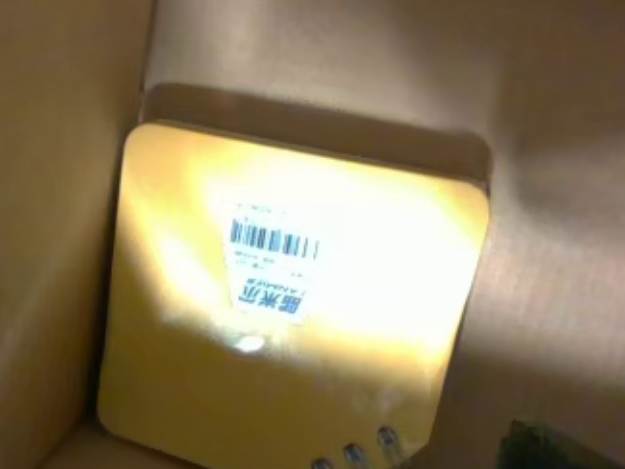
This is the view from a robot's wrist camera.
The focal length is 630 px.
[request] I want to know how far pixel (302, 273) is from the camera. (in mm)
[reply] Looks like 135 millimeters.
[request] Please verify whether the lens is less than 300 millimeters from pixel (616, 271).
[reply] yes
[request] Say how far pixel (302, 273) is from pixel (62, 423). (in mm)
[reply] roughly 68 millimeters
[request] distance camera pixel (622, 24)
(in mm)
[reply] About 132 millimeters.
